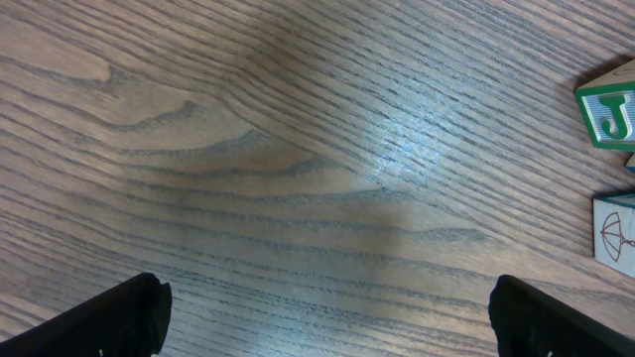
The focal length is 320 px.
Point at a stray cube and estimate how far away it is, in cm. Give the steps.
Pixel: (605, 95)
Edges: (605, 74), (605, 148)
Size in the image = 148 - 74 = 74 px
Actual size ≈ 3.1 cm
Depth = focal length * actual size / size in the image = 320 * 3.1 / 74 = 13.4 cm
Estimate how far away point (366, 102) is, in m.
0.143
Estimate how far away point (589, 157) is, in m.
0.147
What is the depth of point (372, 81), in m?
0.142
